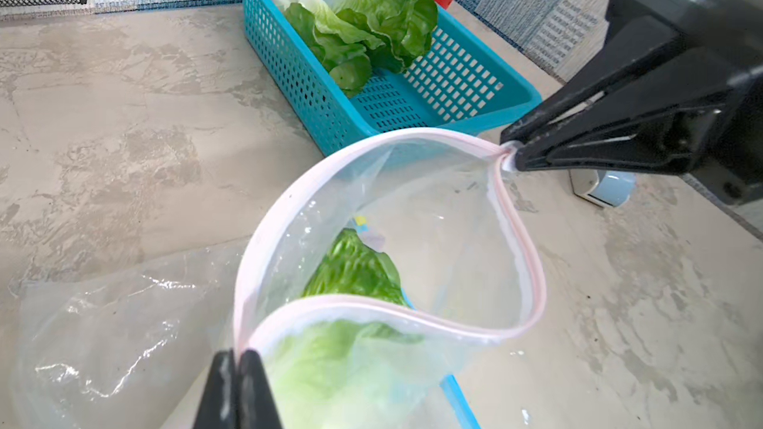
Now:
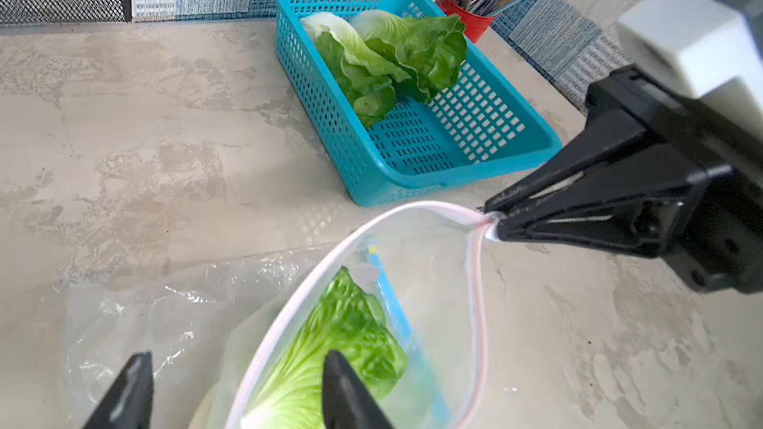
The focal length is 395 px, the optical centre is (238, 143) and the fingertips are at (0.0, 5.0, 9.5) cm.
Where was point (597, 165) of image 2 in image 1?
[623, 80]
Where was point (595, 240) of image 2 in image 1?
[619, 162]
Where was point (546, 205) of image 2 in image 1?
[568, 128]
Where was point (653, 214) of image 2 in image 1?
[684, 127]
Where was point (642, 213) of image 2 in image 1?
[672, 128]
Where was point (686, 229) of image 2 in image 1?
[722, 139]
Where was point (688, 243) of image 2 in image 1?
[721, 155]
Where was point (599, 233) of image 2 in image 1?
[623, 154]
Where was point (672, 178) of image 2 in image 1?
[709, 84]
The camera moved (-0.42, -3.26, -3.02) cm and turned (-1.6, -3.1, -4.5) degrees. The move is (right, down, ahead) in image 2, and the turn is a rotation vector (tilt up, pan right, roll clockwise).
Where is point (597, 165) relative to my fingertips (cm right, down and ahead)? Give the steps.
Match in image 1: (623, 80)
Lens distortion: small, but non-square pixels can throw off triangulation
Estimated depth ≈ 21.5 cm
Right of the camera ≈ 19.7 cm
Down from the camera ≈ 1.1 cm
From the fingertips = (right, down, depth) - fingertips = (19.7, 1.1, 21.5) - (0.0, 5.0, 9.5) = (19.7, -3.9, 12.0) cm
Between the fingers? no
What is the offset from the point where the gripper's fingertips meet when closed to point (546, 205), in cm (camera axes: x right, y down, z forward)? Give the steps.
Match in image 1: (568, 128)
Lens distortion: small, but non-square pixels can throw off triangulation
Estimated depth ≈ 21.4 cm
Right of the camera ≈ 16.8 cm
Down from the camera ≈ 3.1 cm
From the fingertips = (right, down, depth) - fingertips = (16.8, 3.1, 21.4) - (0.0, 5.0, 9.5) = (16.8, -1.9, 11.9) cm
Between the fingers? no
